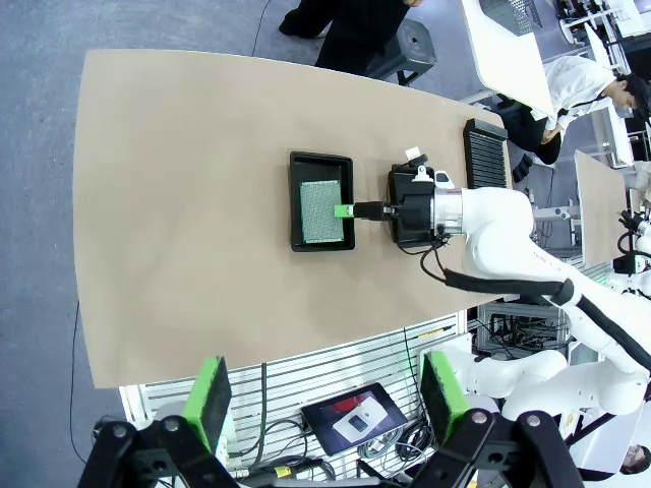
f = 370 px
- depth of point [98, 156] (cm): 51.2
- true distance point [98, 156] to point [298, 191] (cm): 38.0
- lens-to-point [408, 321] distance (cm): 85.3
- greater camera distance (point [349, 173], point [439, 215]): point [349, 173]
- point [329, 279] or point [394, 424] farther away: point [394, 424]
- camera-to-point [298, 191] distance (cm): 70.4
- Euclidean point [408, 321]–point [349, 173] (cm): 38.1
